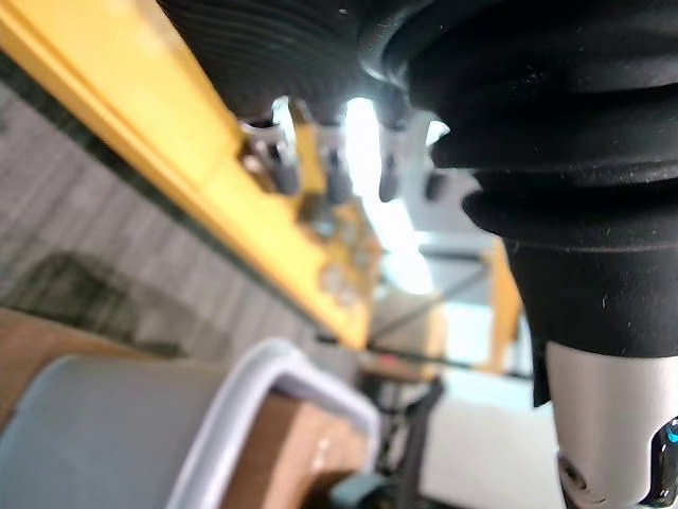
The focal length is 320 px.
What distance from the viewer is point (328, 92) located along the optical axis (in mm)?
90

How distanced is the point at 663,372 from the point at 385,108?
0.317 ft

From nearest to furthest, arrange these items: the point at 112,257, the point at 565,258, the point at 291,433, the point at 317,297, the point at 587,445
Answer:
the point at 565,258, the point at 587,445, the point at 291,433, the point at 112,257, the point at 317,297

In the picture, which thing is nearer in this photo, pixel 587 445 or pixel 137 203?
pixel 587 445

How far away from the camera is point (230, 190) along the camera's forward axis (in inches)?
22.76

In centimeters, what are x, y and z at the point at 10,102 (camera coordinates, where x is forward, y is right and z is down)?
(44.9, -49.2, -23.3)

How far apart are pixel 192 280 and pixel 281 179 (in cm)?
72.0

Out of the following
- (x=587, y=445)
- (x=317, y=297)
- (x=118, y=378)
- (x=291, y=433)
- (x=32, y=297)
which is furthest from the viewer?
(x=317, y=297)

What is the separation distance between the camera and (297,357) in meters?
0.296

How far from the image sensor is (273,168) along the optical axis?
14.0 centimetres

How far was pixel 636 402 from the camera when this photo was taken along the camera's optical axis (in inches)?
2.84

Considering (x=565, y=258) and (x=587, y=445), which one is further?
(x=587, y=445)

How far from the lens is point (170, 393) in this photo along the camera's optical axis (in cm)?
28.4

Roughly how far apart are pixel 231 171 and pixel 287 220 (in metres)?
0.192

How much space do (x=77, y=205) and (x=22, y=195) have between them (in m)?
0.073

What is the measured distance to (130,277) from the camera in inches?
25.04

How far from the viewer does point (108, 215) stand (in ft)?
1.927

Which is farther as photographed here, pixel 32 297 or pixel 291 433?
pixel 32 297

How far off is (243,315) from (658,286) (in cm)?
96.4

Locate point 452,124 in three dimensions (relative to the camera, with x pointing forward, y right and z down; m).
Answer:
(0.067, 0.021, -0.029)

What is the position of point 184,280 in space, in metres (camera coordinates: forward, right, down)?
(0.752, -0.391, 0.038)

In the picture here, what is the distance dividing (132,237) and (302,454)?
0.565m

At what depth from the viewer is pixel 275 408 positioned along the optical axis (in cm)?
28.6
